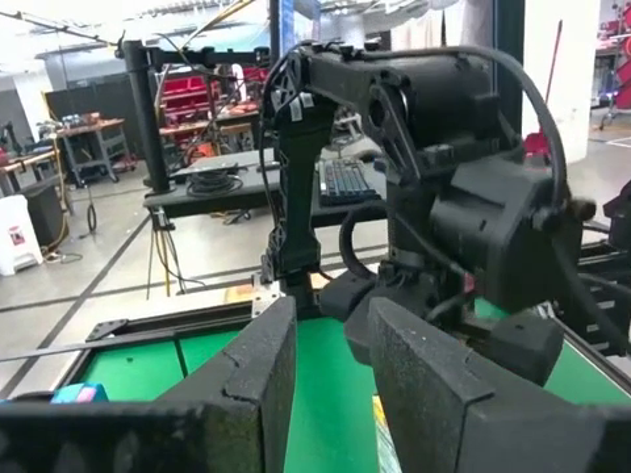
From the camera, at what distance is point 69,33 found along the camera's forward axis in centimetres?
465.9

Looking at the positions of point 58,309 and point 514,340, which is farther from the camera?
point 58,309

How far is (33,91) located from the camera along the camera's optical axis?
4778 mm

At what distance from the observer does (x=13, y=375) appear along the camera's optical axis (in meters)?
2.176

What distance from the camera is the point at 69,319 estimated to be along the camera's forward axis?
2.671 m

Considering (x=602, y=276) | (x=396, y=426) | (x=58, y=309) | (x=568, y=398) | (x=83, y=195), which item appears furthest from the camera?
(x=83, y=195)

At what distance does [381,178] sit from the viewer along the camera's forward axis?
124.9cm

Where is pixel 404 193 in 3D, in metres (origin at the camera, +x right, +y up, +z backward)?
(0.060, 0.029, -0.294)

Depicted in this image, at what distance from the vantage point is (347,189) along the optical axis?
44.97 inches

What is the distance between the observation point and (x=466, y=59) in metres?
0.281

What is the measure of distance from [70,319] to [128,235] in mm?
1590

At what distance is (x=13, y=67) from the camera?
15.062 feet

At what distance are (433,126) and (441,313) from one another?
0.127 m

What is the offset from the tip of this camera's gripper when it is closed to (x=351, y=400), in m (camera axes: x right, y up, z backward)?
(0.041, -0.188, -0.432)

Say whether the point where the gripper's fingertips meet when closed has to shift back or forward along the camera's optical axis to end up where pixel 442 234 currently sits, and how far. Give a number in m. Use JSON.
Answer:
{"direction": "forward", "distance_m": 0.161}

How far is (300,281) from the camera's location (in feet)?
2.385

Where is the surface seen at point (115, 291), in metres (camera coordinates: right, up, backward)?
(-1.446, -0.393, -2.988)

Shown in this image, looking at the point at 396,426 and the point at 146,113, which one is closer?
the point at 396,426

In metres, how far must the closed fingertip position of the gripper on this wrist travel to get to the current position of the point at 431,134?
0.199

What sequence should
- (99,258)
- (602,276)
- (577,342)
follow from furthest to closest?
(99,258)
(602,276)
(577,342)

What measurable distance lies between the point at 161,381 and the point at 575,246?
0.573 m

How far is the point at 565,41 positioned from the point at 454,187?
433.4 centimetres

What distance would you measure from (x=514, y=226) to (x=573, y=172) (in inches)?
168.26

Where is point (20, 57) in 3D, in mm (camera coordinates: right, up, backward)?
(-3305, 2011, -4578)

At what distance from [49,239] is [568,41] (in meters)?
5.012

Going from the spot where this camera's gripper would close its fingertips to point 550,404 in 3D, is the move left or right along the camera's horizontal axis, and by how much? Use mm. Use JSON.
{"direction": "right", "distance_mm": 27}
